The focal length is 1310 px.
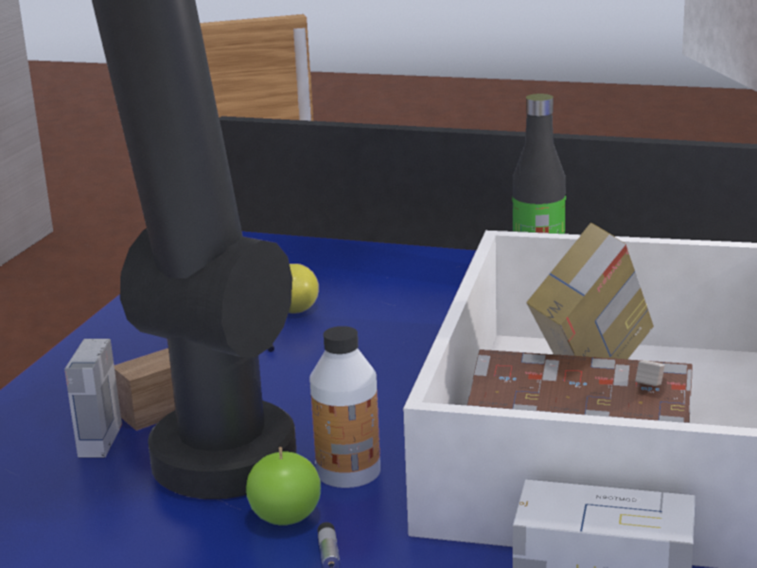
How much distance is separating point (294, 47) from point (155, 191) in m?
2.100

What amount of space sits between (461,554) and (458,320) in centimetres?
22.8

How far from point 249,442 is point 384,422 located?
15.5 cm

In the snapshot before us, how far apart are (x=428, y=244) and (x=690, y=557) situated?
90.0cm

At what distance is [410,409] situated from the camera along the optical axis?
104.0 centimetres

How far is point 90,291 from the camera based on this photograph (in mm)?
3786

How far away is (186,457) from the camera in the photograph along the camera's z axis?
3.778 ft

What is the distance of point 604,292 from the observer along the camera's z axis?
1.168 meters

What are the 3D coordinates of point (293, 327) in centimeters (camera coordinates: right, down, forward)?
(-9.6, 4.9, 147.8)

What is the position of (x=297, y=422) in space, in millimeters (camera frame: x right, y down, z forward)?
(-79, 135, 1273)

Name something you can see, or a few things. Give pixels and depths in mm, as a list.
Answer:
- box [592, 300]: 1158 mm

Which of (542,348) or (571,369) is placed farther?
(542,348)

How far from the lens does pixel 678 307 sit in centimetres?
136.6

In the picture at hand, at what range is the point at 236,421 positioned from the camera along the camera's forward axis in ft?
3.789

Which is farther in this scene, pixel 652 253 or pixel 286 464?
pixel 652 253

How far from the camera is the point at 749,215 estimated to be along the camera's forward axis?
1.638m

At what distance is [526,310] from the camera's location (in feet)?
4.622
